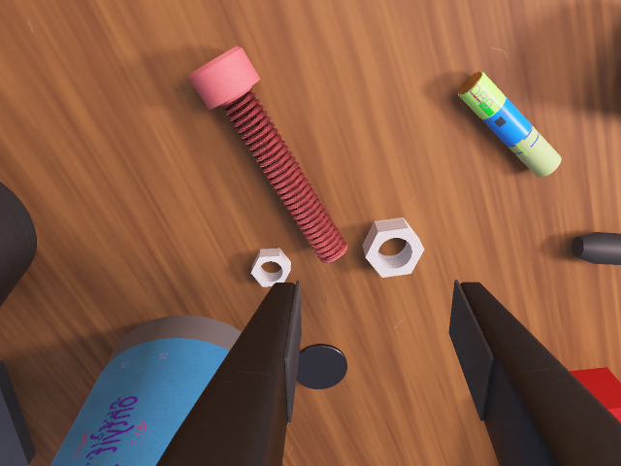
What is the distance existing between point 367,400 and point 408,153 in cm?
11.7

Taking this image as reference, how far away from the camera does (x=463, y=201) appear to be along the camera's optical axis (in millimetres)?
177

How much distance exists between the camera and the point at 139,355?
0.576 feet

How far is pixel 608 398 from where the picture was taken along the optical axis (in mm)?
197

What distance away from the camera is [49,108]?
0.528 ft

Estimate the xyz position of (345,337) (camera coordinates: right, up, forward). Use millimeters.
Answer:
(15, -45, 203)

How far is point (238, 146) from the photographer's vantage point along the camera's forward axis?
0.547 ft

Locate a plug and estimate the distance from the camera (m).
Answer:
(615, 249), 0.173 m

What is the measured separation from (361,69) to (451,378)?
14.2cm

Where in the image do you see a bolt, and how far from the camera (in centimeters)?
[268,147], 15.3 centimeters

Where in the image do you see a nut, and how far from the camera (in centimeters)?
[397, 260], 18.2 centimeters

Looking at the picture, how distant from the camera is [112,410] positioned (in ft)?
0.50

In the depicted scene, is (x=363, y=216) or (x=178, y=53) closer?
(x=178, y=53)

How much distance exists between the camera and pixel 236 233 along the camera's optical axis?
18.1 cm

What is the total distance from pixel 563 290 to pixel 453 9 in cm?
12.3

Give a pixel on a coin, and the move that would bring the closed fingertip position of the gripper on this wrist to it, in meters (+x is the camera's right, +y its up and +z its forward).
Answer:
(321,366), offset (-0.012, -0.039, 0.085)

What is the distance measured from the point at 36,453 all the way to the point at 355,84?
21.5 cm

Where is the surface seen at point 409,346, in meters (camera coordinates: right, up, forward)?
(0.044, -0.050, 0.205)

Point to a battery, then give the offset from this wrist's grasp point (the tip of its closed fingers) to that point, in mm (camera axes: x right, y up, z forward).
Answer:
[508, 124], offset (49, 55, 33)

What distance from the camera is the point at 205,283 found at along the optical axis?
0.623 ft

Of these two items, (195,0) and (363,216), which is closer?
(195,0)
